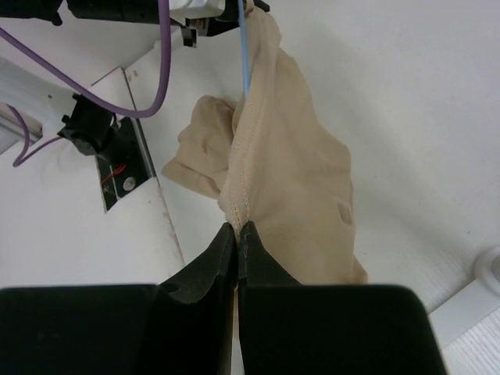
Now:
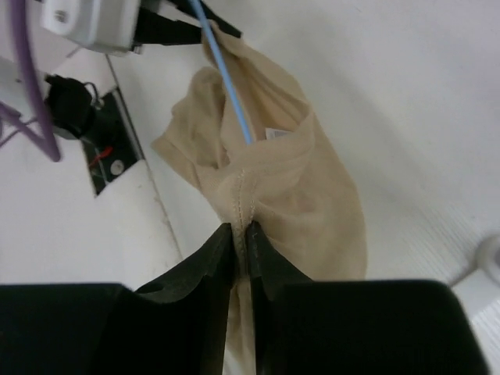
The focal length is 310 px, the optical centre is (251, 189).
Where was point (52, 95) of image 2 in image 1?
[77, 111]
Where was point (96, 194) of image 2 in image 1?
[106, 209]
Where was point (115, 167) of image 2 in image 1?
[127, 183]
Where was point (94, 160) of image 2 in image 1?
[107, 177]
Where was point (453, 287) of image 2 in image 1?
[451, 297]
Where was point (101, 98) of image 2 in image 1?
[119, 121]
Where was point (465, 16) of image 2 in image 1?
[453, 55]
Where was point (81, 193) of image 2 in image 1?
[92, 207]
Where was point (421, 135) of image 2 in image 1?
[417, 156]
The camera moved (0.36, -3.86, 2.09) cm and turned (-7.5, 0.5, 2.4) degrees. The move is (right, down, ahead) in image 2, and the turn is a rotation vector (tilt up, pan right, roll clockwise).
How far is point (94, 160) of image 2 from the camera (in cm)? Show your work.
Same point in image 1: (107, 177)
Lens distortion: small
With the camera's turn undone = (107, 177) rotated by (7.5, -0.5, -2.4) degrees = (101, 142)
Disparity in y = 142 - 160 = -18 px
Pixels from centre = 142 - 189 = -47 px
Depth = (focal length * move down - pixels from centre * move ahead) / disparity = (310 * (-3.86) - (-47) * 2.09) / (-18) = (-1196.6 - (-98.23)) / (-18) = -1098.37 / (-18) = 61.0 cm
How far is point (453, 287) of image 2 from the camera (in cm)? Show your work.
Same point in image 1: (451, 297)
Lens distortion: small
With the camera's turn undone = (451, 297) rotated by (7.5, -0.5, -2.4) degrees = (444, 245)
Disparity in y = 245 - 287 = -42 px
Pixels from centre = 245 - 189 = 56 px
Depth = (focal length * move down - pixels from centre * move ahead) / disparity = (310 * (-3.86) - 56 * 2.09) / (-42) = (-1196.6 - 117.04) / (-42) = -1313.64 / (-42) = 31.3 cm
